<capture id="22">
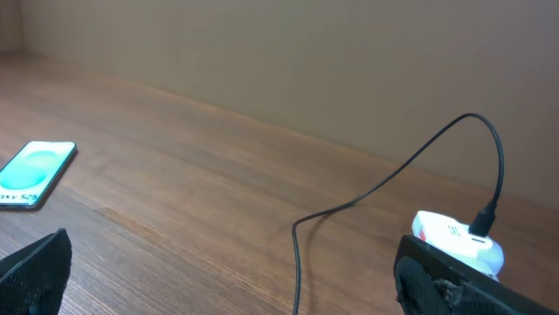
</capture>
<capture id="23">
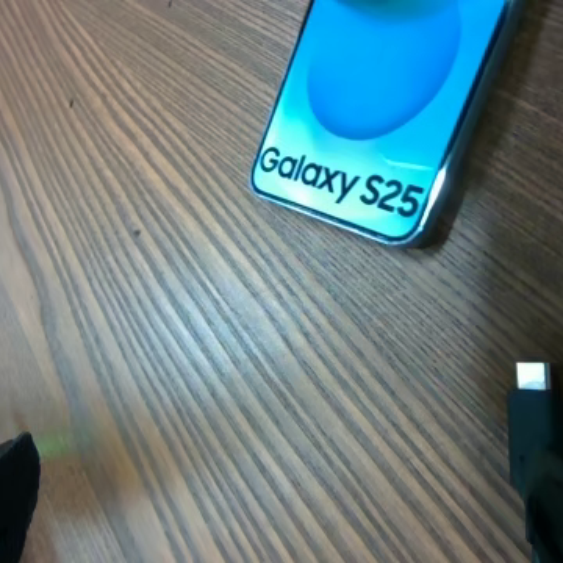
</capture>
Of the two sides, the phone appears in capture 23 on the right.
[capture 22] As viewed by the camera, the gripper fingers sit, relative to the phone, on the right.
